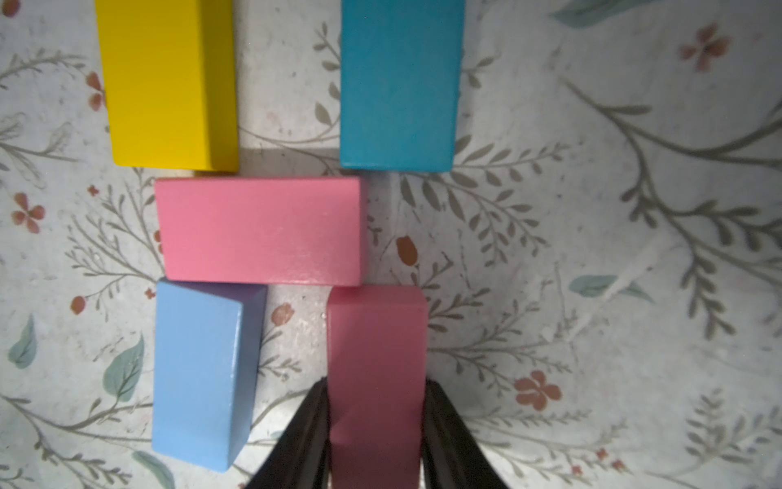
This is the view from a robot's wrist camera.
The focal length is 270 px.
Query: Suppose someone rolled the teal block at (399, 84) directly at the yellow block at (169, 84). Would it head toward the left or right of the photo?
Result: Left.
Query: If someone pokes the right side of the darker pink block at (377, 338) from the camera's perspective, does it slide closer or farther with respect to the light blue block at (203, 377)?
Result: Closer.
Query: Starting at the teal block at (399, 84) in the picture, which horizontal direction leads toward the pink crossbar, right or left?
Result: Left.
Query: Which side of the pink crossbar, right or left in the image, would need padding to protect it from a sideways knock against the darker pink block at (377, 338)?
Result: Right.
